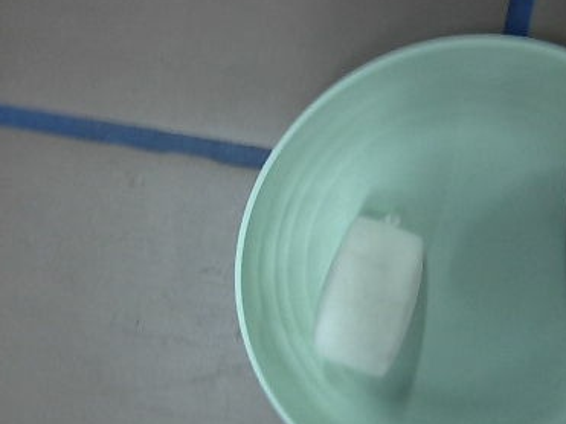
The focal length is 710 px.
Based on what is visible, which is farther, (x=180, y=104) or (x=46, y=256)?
(x=46, y=256)

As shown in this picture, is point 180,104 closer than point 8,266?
Yes

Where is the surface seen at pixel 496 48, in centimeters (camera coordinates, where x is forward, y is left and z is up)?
(27.9, -8.4, 6.5)

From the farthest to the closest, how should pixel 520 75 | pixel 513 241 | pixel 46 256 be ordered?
pixel 46 256, pixel 513 241, pixel 520 75

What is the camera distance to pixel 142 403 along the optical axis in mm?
364

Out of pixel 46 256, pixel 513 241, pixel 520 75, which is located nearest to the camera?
pixel 520 75

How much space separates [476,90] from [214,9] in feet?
0.384

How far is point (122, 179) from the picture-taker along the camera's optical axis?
339mm

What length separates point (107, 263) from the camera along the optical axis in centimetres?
35.0

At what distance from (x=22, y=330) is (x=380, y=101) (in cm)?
21.3

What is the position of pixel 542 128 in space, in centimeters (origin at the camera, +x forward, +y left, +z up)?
(29.3, -10.8, 3.5)

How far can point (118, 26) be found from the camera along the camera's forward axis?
1.061ft

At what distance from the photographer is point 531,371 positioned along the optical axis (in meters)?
0.317

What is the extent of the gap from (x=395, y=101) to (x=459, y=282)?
0.086 meters

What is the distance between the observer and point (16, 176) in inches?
13.71

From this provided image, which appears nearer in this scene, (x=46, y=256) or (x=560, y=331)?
(x=560, y=331)

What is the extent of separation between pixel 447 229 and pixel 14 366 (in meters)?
0.230

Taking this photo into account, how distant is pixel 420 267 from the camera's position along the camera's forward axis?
0.987 ft

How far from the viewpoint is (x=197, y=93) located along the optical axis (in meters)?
0.323

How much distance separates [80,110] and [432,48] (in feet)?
0.528

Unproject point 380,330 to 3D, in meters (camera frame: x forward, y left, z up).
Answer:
(0.293, -0.041, -0.049)

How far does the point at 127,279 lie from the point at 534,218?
19.2cm

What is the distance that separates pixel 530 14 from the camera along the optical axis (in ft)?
0.952
